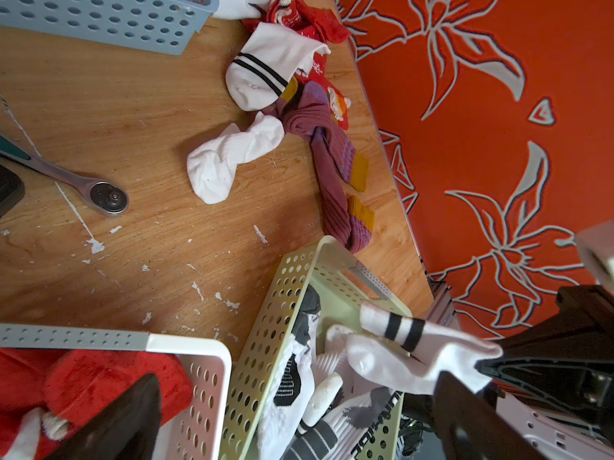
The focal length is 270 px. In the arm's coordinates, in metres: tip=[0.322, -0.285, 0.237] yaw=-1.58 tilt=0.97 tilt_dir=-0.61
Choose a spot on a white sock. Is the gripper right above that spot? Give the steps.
White sock: pixel (276, 52)
Spot straight below the gripper: (178, 350)
Offset right in the picture ~ 0.087 m
Offset up in the picture ~ 0.326 m
Picture right, in the arm's axes = (cos(yaw), sin(yaw)) = (cos(-1.58), sin(-1.58)) = (-0.009, -1.000)
Picture up, in the arm's axes = (-sin(yaw), cos(yaw)) = (1.000, -0.009)
Move = offset right * picture right + offset up * picture up = 0.087 * (-0.009, -1.000) + 0.326 * (1.000, -0.009) = (0.325, -0.090) m
Target = tip + move = (0.322, -0.285) + (0.325, -0.090) = (0.647, -0.375) m
Length of the move = sqrt(0.325**2 + (-0.090)**2) = 0.337 m
Lined up (within 0.02 m)? 0.337 >= 0.02, so no
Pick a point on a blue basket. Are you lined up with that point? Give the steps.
Blue basket: pixel (155, 25)
Spot straight below the gripper: (178, 350)
Offset right in the picture ~ -0.045 m
Offset up in the picture ~ 0.280 m
Picture right, in the arm's axes = (cos(yaw), sin(yaw)) = (cos(-1.58), sin(-1.58)) = (-0.009, -1.000)
Picture up, in the arm's axes = (-sin(yaw), cos(yaw)) = (1.000, -0.009)
Move = offset right * picture right + offset up * picture up = -0.045 * (-0.009, -1.000) + 0.280 * (1.000, -0.009) = (0.280, 0.042) m
Target = tip + move = (0.322, -0.285) + (0.280, 0.042) = (0.602, -0.243) m
Length of the move = sqrt(0.280**2 + 0.042**2) = 0.283 m
Lined up (within 0.02 m)? 0.283 >= 0.02, so no
